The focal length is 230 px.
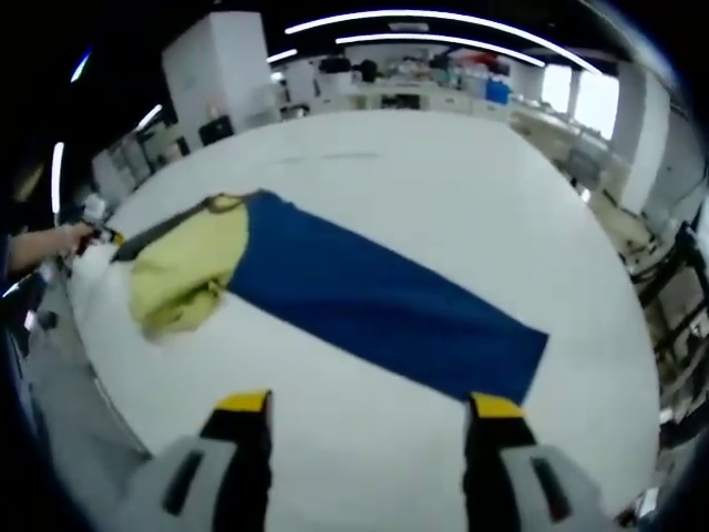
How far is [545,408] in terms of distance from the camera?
4.87 inches

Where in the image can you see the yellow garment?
(183, 272)

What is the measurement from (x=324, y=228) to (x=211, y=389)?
0.22 meters

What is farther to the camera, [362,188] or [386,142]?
[386,142]

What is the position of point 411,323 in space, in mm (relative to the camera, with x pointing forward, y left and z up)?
(184, -38, -30)

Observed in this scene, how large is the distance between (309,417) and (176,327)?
0.20m

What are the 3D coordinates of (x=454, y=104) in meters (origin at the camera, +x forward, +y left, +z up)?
(1.562, -0.841, 1.703)

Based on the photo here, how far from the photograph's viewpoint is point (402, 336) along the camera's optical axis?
0.587 feet

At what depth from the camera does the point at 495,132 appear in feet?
1.87

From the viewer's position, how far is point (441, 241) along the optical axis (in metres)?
0.25

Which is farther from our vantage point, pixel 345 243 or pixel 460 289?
pixel 345 243

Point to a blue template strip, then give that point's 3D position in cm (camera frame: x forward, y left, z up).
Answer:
(377, 299), at (20.1, -1.1, -1.2)

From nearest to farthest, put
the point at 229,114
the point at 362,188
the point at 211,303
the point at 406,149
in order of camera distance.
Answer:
the point at 211,303 → the point at 362,188 → the point at 406,149 → the point at 229,114

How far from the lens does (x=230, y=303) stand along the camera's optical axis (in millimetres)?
220

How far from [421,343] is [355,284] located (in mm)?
81

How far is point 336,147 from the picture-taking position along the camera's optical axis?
0.48m

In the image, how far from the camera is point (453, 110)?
1612 mm

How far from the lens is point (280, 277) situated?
231 mm

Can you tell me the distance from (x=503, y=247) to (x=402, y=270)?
0.13m
